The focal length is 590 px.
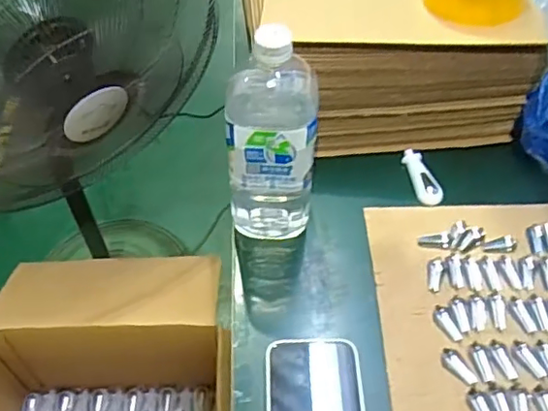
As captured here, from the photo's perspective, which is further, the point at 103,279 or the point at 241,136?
the point at 103,279

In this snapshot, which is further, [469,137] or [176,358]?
[176,358]

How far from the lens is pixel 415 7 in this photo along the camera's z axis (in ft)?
2.043

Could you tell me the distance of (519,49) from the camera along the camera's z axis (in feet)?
1.921

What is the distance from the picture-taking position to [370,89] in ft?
2.022

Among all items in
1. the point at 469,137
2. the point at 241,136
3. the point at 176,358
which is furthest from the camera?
the point at 176,358

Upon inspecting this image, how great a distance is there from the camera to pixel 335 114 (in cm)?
63.6

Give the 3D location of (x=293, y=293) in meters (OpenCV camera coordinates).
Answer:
(0.019, 0.086, 0.572)

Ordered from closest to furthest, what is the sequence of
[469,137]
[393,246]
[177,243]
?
1. [393,246]
2. [469,137]
3. [177,243]

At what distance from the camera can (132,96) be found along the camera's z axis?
0.789 m

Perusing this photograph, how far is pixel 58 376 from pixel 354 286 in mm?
521

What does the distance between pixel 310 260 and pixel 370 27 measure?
24.4 centimetres

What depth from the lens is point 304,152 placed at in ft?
1.658

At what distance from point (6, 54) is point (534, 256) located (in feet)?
2.172

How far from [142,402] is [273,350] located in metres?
0.404

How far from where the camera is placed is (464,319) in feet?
1.780

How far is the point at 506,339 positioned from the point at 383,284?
4.65 inches

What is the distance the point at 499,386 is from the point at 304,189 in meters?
0.240

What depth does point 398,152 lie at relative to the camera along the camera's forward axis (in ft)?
2.196

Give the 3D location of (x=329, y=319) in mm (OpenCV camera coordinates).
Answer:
(52, 107, 553)

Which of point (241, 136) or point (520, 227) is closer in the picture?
point (241, 136)

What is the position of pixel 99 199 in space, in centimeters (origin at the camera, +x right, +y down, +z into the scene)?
(-41.6, -1.5, 139.0)

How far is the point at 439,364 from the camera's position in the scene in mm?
518
